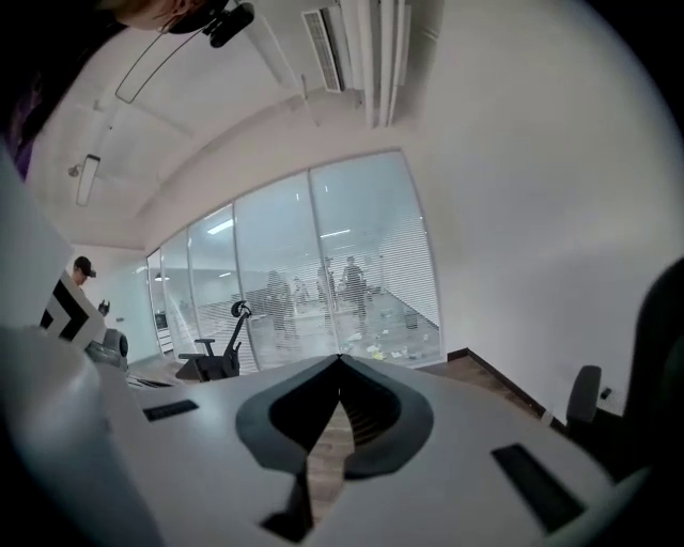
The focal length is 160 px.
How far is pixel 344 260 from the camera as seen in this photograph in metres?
1.560

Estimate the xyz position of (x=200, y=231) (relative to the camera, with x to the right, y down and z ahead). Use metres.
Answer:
(-2.104, -0.629, 1.906)

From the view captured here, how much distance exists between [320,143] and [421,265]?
5.866 feet

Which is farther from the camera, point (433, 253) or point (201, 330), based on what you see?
point (201, 330)

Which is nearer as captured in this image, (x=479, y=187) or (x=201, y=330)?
(x=479, y=187)

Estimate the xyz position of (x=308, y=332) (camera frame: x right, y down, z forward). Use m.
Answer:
(-0.353, 0.620, 1.612)

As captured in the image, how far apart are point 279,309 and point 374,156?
1967 mm

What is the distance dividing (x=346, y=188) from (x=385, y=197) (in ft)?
1.331

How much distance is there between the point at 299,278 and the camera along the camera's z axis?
1.631m

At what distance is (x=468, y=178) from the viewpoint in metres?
1.324

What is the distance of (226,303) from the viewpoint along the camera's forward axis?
5.902 ft

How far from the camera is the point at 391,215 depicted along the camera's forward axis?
1489mm

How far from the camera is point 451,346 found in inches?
53.85

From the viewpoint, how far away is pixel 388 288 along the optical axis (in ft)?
4.888

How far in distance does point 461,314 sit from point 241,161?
328.4cm

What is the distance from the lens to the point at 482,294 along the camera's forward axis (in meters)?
1.311

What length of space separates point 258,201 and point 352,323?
1768 millimetres

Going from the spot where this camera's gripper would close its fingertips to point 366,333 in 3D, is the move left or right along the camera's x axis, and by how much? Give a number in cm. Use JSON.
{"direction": "right", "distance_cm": 24.1}

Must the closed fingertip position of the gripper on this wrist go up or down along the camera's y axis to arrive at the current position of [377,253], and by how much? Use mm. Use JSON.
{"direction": "up", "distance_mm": 242}

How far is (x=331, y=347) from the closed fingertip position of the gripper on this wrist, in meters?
1.630

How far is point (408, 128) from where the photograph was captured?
1.441m

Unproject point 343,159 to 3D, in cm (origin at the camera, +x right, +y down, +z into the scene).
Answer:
(1.6, -125.6, 156.5)

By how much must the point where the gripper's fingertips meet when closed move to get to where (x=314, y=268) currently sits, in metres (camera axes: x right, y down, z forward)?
(-0.268, -0.102, 1.500)

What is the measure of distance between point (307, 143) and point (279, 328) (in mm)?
2201

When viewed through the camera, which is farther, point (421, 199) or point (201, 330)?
point (201, 330)
